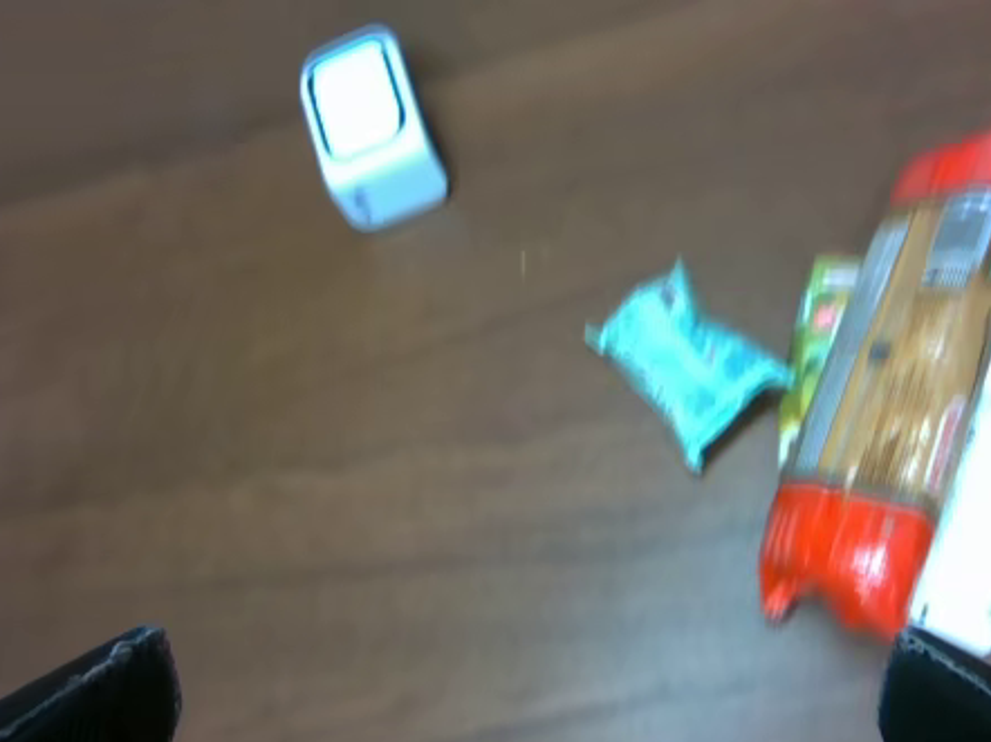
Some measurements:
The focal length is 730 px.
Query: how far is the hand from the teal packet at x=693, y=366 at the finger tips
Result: About 37.5 cm straight-line.
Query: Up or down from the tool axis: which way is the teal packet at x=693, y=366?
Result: To aim directly at the teal packet at x=693, y=366, the end effector must shift, in its own frame, down.
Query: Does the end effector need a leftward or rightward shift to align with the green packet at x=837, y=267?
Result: right
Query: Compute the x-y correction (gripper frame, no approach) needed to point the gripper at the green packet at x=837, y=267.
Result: Move the gripper 18.6 cm right and 3.7 cm down.
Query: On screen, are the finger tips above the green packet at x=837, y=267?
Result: No.
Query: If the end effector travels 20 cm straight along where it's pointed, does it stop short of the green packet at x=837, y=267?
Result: Yes.
